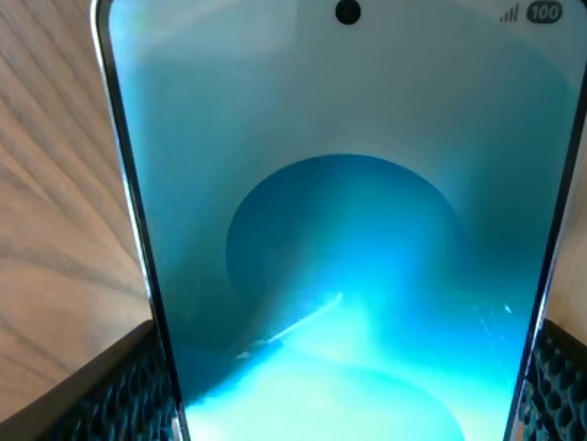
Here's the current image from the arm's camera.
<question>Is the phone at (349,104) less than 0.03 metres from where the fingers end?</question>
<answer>No</answer>
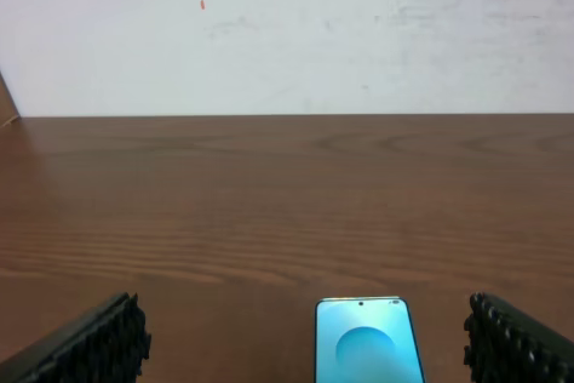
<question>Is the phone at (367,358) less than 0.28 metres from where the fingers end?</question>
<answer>Yes</answer>
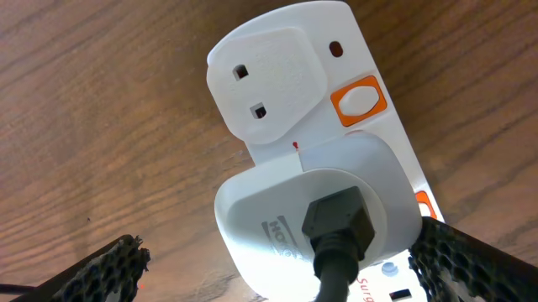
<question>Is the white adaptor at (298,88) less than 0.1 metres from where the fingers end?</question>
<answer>Yes</answer>
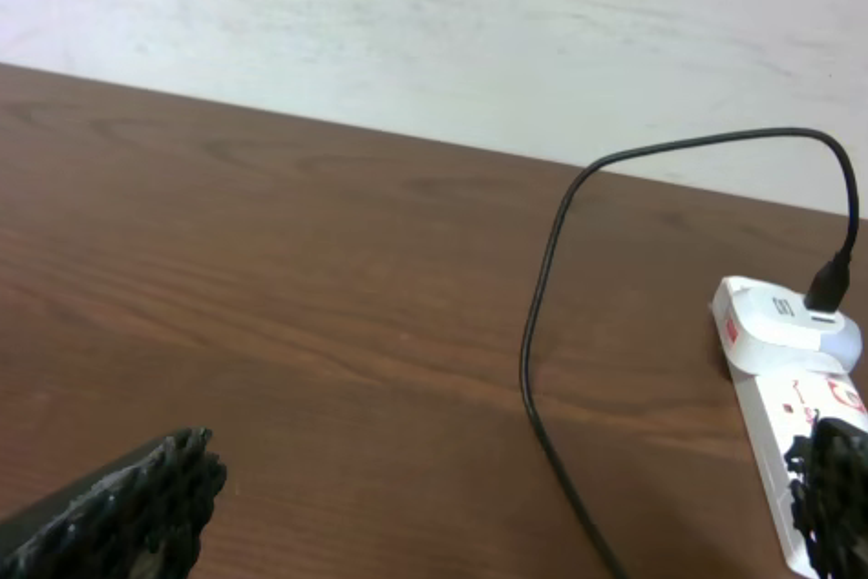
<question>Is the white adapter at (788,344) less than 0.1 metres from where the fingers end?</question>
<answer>No</answer>
